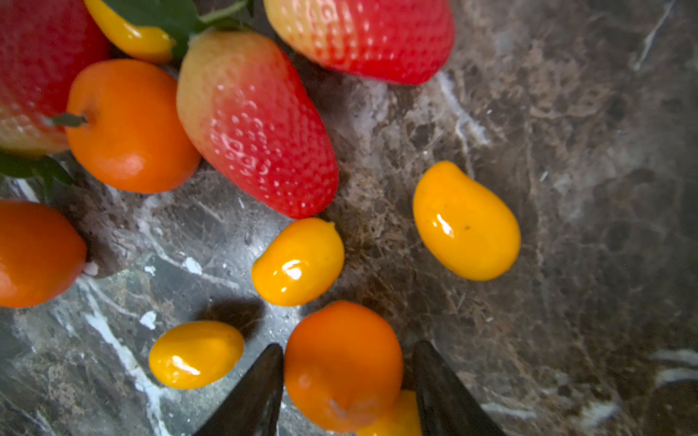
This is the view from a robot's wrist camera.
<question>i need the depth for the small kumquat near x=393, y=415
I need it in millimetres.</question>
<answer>89mm.</answer>
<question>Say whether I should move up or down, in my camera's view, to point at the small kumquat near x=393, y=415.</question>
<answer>Down.</answer>
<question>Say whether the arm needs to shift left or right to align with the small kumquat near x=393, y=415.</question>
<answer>Right.</answer>
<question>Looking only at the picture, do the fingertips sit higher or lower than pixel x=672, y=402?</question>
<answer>Higher.</answer>
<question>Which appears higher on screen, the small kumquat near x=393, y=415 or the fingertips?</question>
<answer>The fingertips.</answer>
